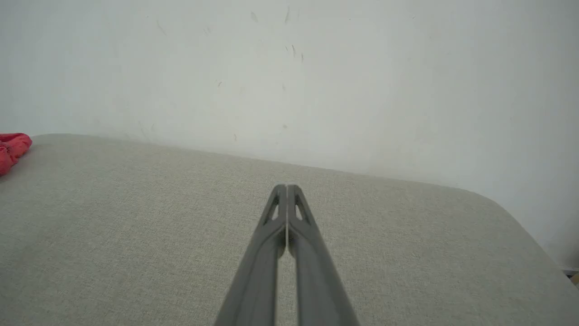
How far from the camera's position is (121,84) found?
0.545 m

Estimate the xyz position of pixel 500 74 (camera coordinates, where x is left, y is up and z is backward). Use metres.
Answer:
(-0.414, 0.170, -0.414)

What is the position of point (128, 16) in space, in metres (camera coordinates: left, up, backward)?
(0.335, 0.309, -0.456)

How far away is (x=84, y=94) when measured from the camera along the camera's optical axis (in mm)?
576

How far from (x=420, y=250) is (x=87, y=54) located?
788mm

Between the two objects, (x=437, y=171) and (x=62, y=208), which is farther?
(x=437, y=171)

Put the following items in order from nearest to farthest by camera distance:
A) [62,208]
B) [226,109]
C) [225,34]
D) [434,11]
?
[62,208]
[434,11]
[225,34]
[226,109]

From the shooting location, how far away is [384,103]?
48.2cm

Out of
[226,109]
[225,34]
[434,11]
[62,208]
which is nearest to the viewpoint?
[62,208]

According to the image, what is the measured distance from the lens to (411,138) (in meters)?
0.513

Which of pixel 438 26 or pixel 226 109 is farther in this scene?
pixel 226 109

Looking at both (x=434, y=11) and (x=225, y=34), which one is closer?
(x=434, y=11)

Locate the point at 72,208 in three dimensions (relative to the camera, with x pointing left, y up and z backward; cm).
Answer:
(29.8, -6.4, -29.9)

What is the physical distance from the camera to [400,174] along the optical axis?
56.7 cm

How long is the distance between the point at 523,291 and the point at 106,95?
891 millimetres

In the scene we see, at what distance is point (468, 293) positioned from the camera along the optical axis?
0.250 m

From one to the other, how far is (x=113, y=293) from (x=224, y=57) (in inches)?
17.46

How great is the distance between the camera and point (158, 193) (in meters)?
0.340

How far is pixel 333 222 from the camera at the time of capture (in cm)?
32.5

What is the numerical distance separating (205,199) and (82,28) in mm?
515

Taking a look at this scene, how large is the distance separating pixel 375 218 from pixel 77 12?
739mm

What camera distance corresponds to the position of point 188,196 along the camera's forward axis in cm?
33.9

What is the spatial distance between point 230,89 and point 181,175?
0.768 feet
